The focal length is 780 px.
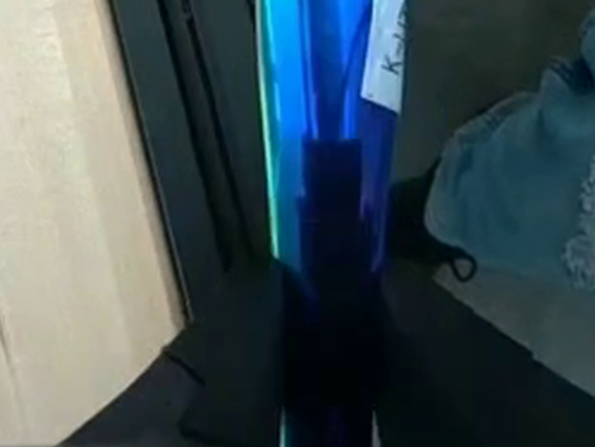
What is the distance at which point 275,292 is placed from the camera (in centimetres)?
9.4

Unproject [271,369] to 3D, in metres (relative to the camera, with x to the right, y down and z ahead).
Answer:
(-0.003, 0.014, 0.076)

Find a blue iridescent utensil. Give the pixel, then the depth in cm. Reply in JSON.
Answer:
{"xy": [321, 56], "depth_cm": 9.0}

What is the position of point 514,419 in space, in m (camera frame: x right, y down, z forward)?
(0.018, 0.016, 0.066)

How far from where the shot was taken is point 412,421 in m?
0.081

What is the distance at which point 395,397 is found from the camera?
0.087 meters

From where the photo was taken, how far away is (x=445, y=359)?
0.252 feet

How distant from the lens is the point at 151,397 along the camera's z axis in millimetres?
68

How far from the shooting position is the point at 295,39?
0.296 ft

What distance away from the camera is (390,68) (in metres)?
0.091

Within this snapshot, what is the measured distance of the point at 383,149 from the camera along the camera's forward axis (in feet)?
0.304
